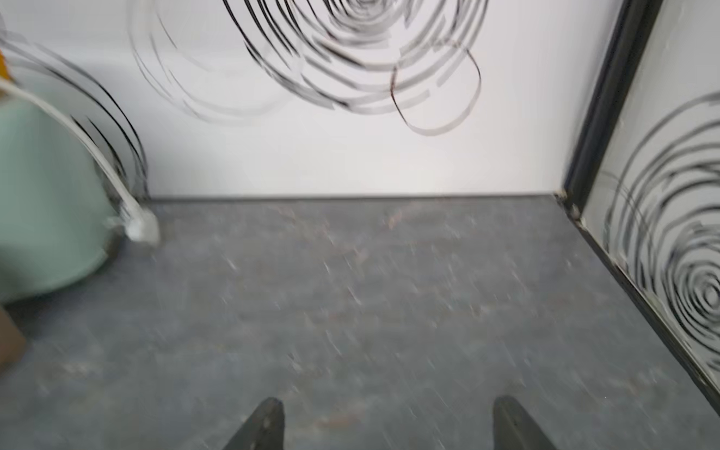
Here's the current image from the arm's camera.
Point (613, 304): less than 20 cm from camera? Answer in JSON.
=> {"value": false}
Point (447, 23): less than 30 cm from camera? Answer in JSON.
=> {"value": false}
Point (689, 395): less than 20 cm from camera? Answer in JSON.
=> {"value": false}
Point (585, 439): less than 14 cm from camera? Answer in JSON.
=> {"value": false}
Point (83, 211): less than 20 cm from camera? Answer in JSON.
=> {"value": false}
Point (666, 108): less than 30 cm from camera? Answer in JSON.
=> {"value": false}
